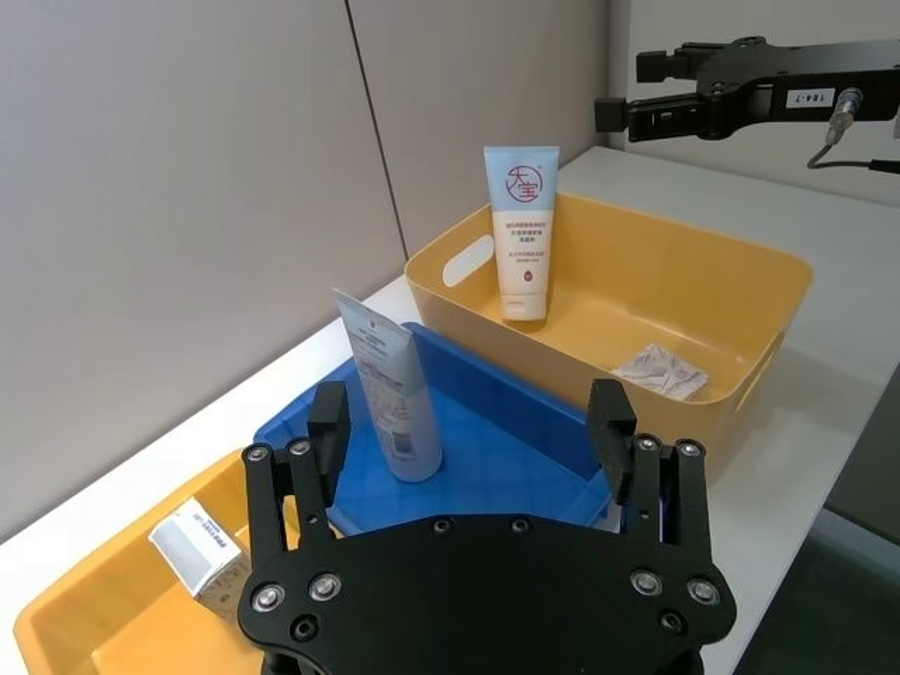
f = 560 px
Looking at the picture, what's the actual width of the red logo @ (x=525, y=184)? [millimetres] Just about 32 millimetres.
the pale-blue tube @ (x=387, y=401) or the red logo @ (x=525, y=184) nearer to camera the pale-blue tube
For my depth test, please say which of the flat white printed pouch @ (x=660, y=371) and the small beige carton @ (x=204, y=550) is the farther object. Probably the flat white printed pouch.
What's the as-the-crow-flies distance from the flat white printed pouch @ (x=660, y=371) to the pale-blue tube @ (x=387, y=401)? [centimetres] Straight line: 26.3 centimetres.
